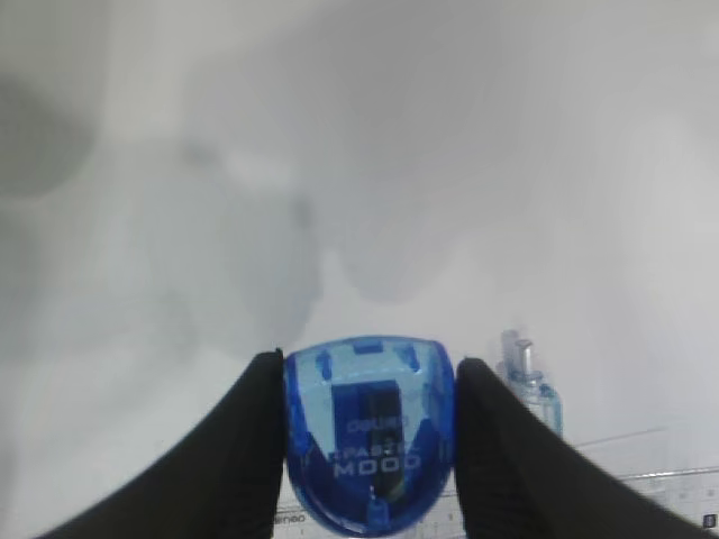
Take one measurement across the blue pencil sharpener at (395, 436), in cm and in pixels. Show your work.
True size ≈ 3.1 cm
Opposite edges: (289, 436), (453, 436)
Size in the image = 453 − 289 = 164 px
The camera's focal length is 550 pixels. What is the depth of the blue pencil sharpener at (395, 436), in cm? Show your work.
Depth = focal length × true size / size in the image = 550 × 3.1 / 164 = 10.4 cm
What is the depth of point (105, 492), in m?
0.17
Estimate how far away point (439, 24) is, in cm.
16.6
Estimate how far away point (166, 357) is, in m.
0.17
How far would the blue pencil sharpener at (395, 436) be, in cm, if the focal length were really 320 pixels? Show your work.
Depth = focal length × true size / size in the image = 320 × 3.1 / 164 = 6.0 cm
